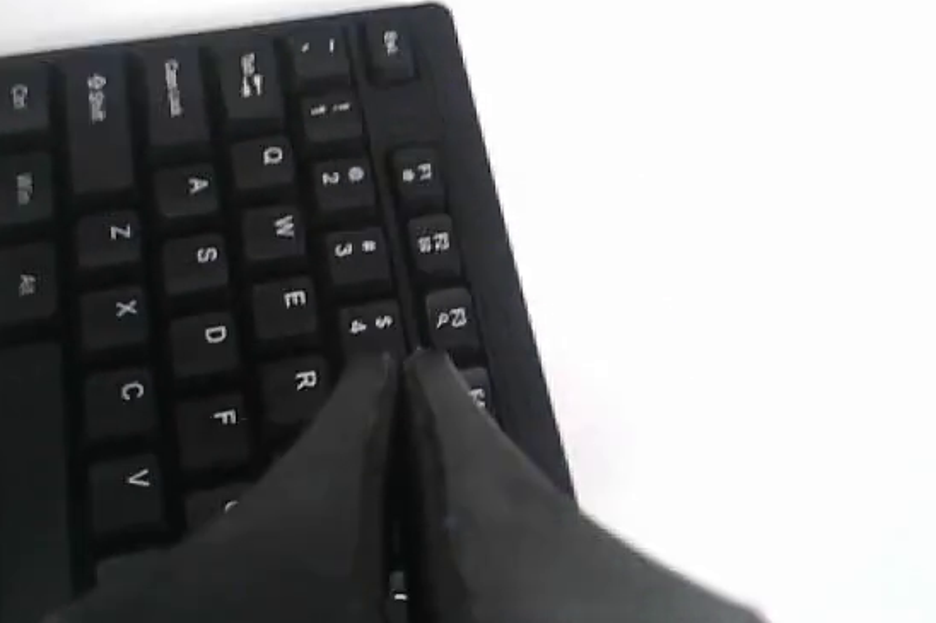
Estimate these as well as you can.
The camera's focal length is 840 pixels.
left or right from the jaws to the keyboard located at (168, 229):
Left.
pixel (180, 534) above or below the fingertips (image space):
Below.
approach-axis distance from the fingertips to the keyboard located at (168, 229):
9.0 cm.
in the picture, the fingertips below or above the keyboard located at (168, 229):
Below.
